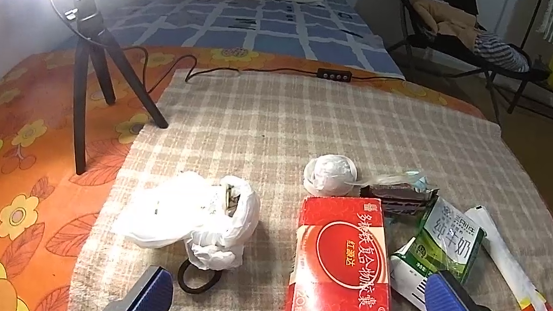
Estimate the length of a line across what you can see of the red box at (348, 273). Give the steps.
Real span ~ 7.9 cm
Endpoints: (292, 273), (388, 273)
Apparent span = 388 - 292 = 96 px
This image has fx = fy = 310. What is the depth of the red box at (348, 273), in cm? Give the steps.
Depth = focal length * real span / apparent span = 310 * 7.9 / 96 = 25.5 cm
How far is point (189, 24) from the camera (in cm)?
78.4
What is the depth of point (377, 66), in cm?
73.8
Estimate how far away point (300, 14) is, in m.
1.007
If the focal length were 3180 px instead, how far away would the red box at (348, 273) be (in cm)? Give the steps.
Depth = focal length * real span / apparent span = 3180 * 7.9 / 96 = 261.7 cm
